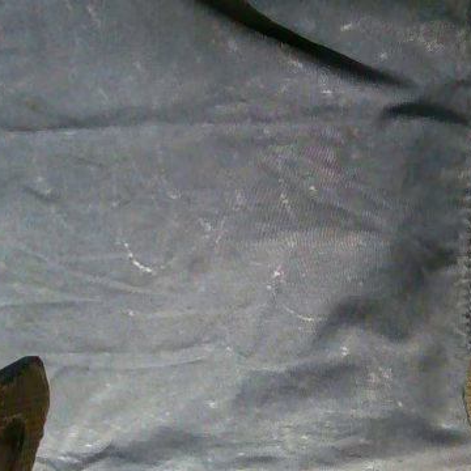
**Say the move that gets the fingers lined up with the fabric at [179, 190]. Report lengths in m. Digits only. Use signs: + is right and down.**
(-0.029, -0.017)

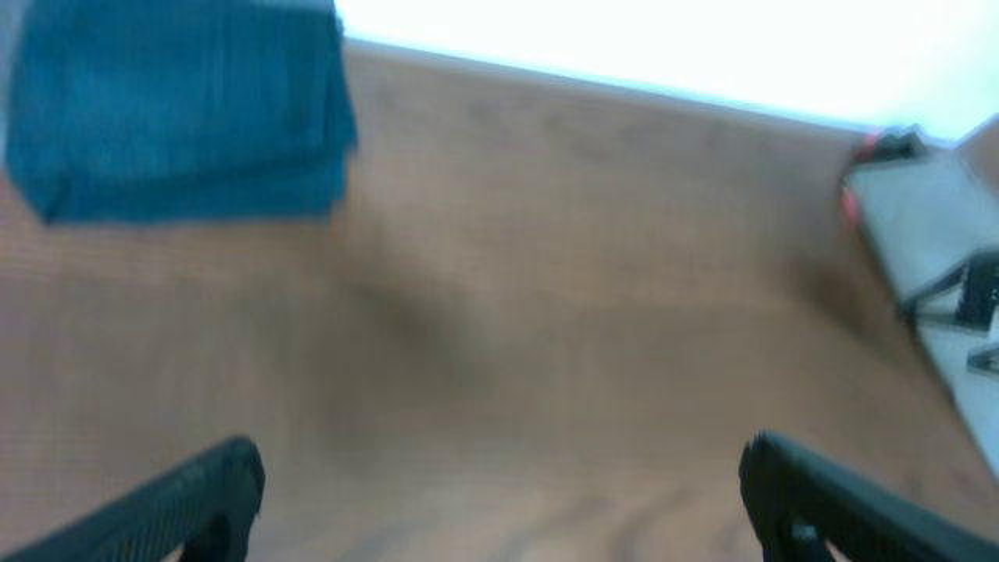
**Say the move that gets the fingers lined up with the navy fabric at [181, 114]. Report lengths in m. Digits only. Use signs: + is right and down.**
(-0.265, -0.014)

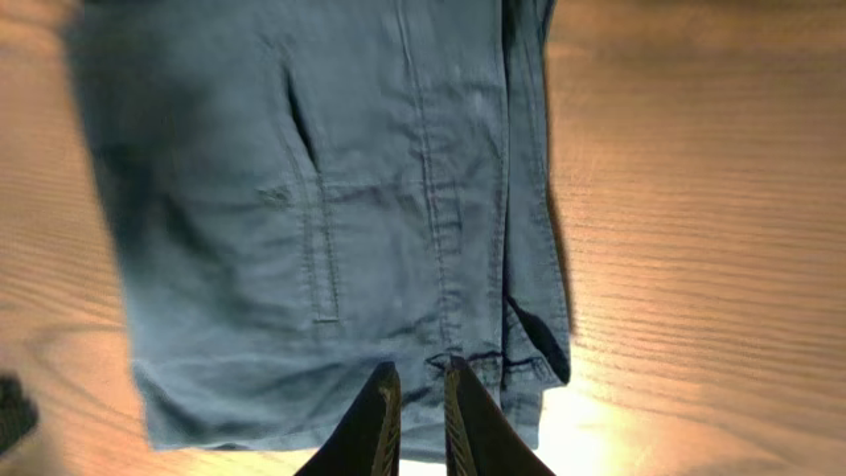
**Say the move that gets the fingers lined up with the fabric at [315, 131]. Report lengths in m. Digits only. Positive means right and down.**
(-0.055, -0.028)

